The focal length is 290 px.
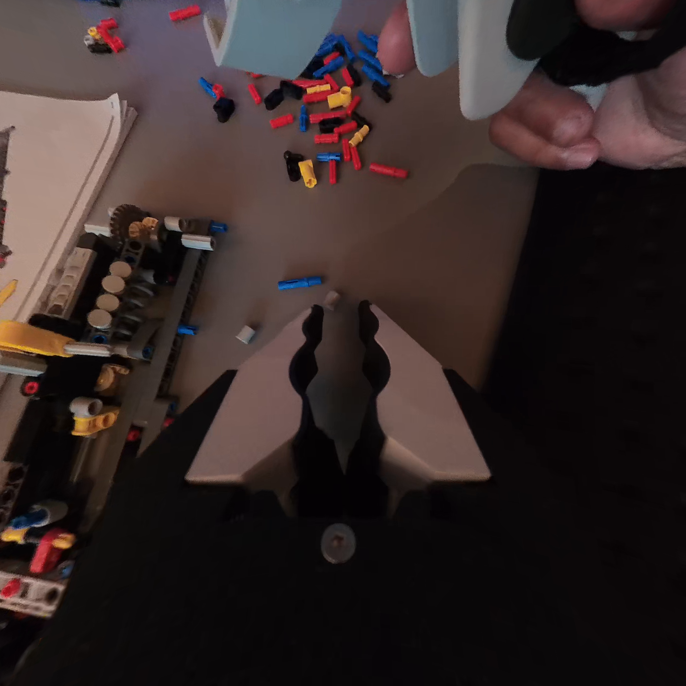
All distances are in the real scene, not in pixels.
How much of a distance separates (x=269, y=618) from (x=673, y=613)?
150 millimetres

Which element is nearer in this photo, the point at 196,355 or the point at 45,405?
the point at 45,405

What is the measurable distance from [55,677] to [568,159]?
0.210m

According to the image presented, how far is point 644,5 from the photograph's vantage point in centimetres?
6.6

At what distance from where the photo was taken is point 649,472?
113 millimetres

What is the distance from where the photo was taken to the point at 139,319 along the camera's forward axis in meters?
0.149

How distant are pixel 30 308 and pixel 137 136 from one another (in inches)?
5.18

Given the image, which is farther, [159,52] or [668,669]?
[159,52]

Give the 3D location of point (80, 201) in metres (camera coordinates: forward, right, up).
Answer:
(0.182, -0.166, 0.090)

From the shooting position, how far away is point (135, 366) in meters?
0.150

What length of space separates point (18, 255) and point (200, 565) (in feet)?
0.764

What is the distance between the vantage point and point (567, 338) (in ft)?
0.424

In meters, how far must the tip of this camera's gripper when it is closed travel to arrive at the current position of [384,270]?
0.037

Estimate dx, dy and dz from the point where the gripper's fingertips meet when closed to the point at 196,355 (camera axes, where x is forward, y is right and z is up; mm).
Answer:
(3, -79, -21)

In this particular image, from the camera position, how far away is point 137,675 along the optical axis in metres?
0.037

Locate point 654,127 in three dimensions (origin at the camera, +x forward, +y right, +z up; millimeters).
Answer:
(130, 141, 98)

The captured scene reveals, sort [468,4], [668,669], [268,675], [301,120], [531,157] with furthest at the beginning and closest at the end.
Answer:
1. [301,120]
2. [531,157]
3. [668,669]
4. [468,4]
5. [268,675]

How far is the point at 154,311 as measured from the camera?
0.513 ft

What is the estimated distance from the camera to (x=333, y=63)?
19.9 cm

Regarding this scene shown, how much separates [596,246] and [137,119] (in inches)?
11.60

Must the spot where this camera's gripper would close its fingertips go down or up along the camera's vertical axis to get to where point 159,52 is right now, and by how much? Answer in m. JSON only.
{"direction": "up", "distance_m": 0.205}

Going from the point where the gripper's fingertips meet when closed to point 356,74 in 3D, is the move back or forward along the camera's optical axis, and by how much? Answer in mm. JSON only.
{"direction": "forward", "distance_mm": 43}

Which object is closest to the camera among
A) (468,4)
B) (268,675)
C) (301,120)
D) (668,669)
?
(268,675)

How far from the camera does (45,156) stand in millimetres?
193

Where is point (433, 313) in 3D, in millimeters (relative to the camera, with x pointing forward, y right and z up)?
(155, 49, 16)

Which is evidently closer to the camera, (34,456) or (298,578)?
(298,578)

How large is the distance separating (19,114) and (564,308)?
370 millimetres
